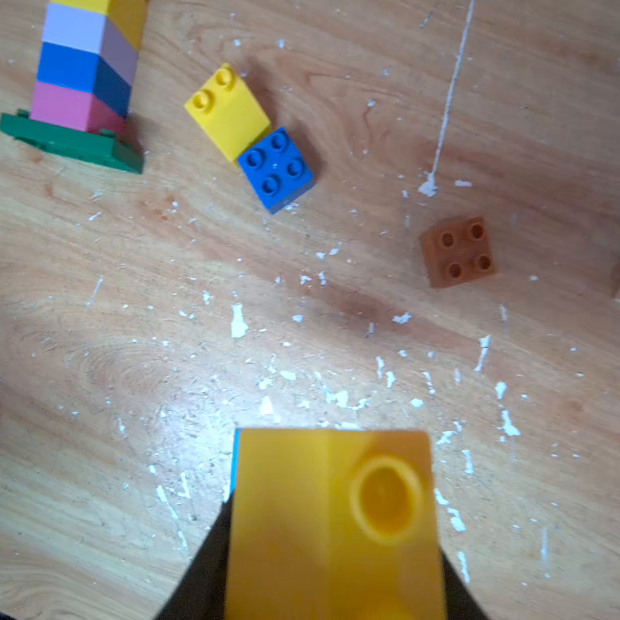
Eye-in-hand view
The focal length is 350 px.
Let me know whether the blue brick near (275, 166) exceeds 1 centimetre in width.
Yes.
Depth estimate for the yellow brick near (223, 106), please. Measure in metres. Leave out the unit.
0.186
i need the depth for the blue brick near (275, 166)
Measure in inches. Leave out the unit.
7.6
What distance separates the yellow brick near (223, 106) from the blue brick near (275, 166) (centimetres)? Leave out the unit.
3.9
